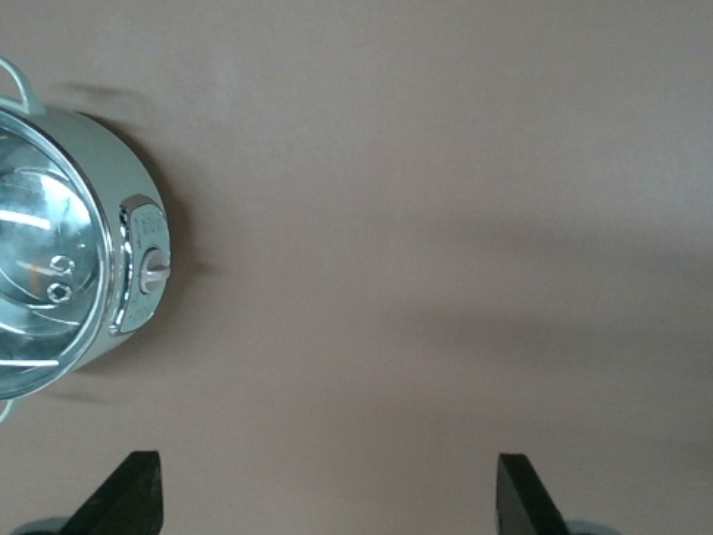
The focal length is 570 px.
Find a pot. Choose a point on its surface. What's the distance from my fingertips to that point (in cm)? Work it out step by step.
Where the fingertips would meet: pixel (329, 484), depth ≈ 16.4 cm
Pot: pixel (31, 240), depth ≈ 51.8 cm
Forward = object depth - fingertip depth = 51.8 - 16.4 = 35.4 cm
Right of the fingertips ≈ -29.5 cm
Down from the fingertips ≈ -8.9 cm
Total distance = √(forward² + right² + down²) = √(35.4² + (-29.5)² + (-8.9)²) = 46.9 cm
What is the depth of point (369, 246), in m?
0.566
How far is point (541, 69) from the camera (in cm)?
53.1
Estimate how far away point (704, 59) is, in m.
0.524
